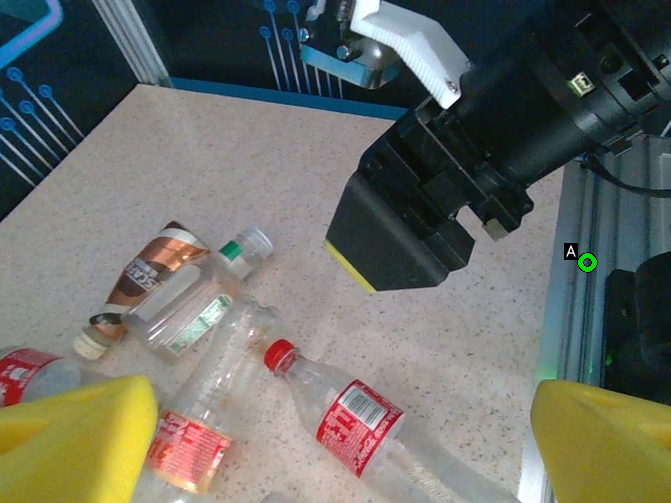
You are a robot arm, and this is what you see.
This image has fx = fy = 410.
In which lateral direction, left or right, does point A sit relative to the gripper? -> Right for point A.
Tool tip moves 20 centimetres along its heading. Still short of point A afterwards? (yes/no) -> Yes.
